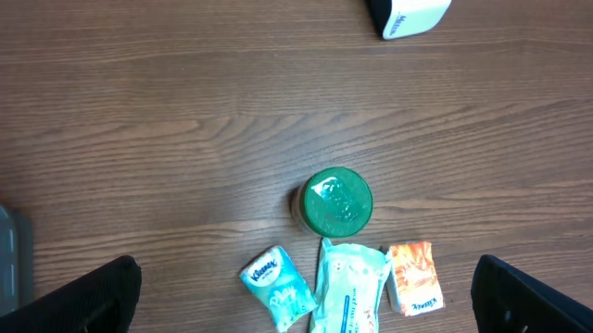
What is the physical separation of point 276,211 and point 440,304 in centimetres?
20.7

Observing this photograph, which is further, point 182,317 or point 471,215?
point 471,215

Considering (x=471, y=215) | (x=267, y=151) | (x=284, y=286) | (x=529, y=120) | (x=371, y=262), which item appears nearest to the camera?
(x=284, y=286)

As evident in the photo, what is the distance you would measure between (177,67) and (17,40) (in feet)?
0.59

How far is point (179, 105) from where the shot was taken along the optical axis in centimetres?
35.5

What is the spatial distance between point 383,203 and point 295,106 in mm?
162

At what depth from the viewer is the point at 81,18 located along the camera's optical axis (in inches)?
14.11

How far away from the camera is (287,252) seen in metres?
0.34

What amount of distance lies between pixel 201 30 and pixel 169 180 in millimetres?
193

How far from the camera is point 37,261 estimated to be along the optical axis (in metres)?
0.30

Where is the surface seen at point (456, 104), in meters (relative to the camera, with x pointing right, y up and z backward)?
(0.218, 0.086, -0.411)

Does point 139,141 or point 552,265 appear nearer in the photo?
point 139,141

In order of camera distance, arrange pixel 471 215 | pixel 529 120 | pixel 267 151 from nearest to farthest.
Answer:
pixel 267 151 < pixel 471 215 < pixel 529 120

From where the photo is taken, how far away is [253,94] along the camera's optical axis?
0.37m

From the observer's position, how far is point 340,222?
26.9cm

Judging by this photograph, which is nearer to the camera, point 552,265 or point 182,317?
point 182,317

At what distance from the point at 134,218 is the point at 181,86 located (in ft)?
0.53

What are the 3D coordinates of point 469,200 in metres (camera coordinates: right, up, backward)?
(0.222, -0.043, -0.386)

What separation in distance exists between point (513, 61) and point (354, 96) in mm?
260

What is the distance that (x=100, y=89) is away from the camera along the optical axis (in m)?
0.34

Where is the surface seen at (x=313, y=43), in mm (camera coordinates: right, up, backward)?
(21, 165, -398)

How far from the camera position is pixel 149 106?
350 mm

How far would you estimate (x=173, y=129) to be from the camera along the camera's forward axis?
34.9 cm
